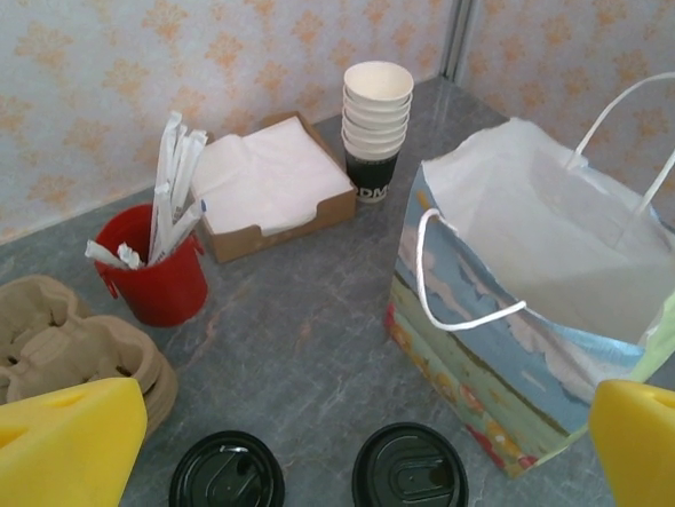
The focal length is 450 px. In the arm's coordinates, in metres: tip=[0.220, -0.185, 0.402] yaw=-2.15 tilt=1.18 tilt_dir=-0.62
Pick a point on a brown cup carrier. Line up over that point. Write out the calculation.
Brown cup carrier: at (57, 347)
Where the gripper would land: below the picture
Gap right in the picture ≈ -0.252 m
Gap up in the picture ≈ 0.150 m
Picture right, in the arm's axes = (cos(yaw), sin(yaw)) = (cos(-2.15), sin(-2.15)) = (-0.547, -0.837)
Picture up, in the arm's axes = (-sin(yaw), cos(yaw)) = (0.837, -0.547)
Move = gap right · picture right + gap up · picture up = -0.252 · (-0.547, -0.837) + 0.150 · (0.837, -0.547) = (0.263, 0.129) m
Goal = tip + move = (0.220, -0.185) + (0.263, 0.129) = (0.483, -0.056) m
Length of the move = √(0.263² + 0.129²) = 0.293 m
Lined up before moving (within 0.02 m)? 0.293 ≥ 0.02, so no
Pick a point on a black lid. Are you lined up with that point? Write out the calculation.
Black lid: at (407, 466)
Where the gripper would land: below the picture
Gap right in the picture ≈ 0.056 m
Gap up in the picture ≈ 0.057 m
Picture right, in the arm's axes = (cos(yaw), sin(yaw)) = (cos(-2.15), sin(-2.15)) = (-0.547, -0.837)
Picture up, in the arm's axes = (-sin(yaw), cos(yaw)) = (0.837, -0.547)
Move = gap right · picture right + gap up · picture up = 0.056 · (-0.547, -0.837) + 0.057 · (0.837, -0.547) = (0.017, -0.078) m
Goal = tip + move = (0.220, -0.185) + (0.017, -0.078) = (0.237, -0.263) m
Length of the move = √(0.017² + (-0.078)²) = 0.080 m
Lined up (within 0.02 m)? 0.080 ≥ 0.02, so no
